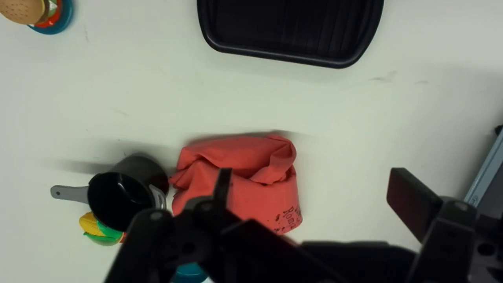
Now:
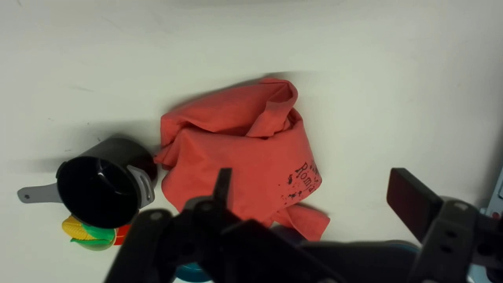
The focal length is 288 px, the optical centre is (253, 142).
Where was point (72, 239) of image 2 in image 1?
[84, 233]
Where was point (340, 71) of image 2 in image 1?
[333, 139]
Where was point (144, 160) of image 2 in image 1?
[161, 180]
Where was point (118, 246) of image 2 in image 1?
[121, 243]
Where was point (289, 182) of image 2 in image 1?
[276, 219]
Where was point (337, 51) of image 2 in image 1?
[333, 124]
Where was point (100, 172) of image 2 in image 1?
[119, 182]
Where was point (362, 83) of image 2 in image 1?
[348, 151]
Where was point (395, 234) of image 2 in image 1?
hidden
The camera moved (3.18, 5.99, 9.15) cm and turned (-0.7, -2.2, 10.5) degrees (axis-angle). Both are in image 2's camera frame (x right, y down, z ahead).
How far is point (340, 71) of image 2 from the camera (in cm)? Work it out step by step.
Same point in image 1: (333, 139)
Lens distortion: small
Without the rotation = (333, 139) rotated by (0.7, 2.2, -10.5) degrees = (343, 120)
Shift in y = 120 - 71 = 49 px
Pixels from centre = 120 - 142 = -22 px
Depth = (focal length * move down - pixels from centre * move ahead) / shift = (288 * 5.99 - (-22) * 9.15) / 49 = (1725.12 - (-201.3)) / 49 = 1926.42 / 49 = 39.3 cm
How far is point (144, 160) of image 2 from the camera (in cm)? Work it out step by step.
Same point in image 1: (161, 180)
Lens distortion: small
Without the rotation = (161, 180) rotated by (0.7, 2.2, -10.5) degrees = (181, 191)
Shift in x = 181 - 144 = 37 px
Pixels from centre = 181 - 253 = -72 px
Depth = (focal length * move right - pixels from centre * move ahead) / shift = (288 * 3.18 - (-72) * 9.15) / 37 = (915.84 - (-658.8)) / 37 = 1574.64 / 37 = 42.6 cm
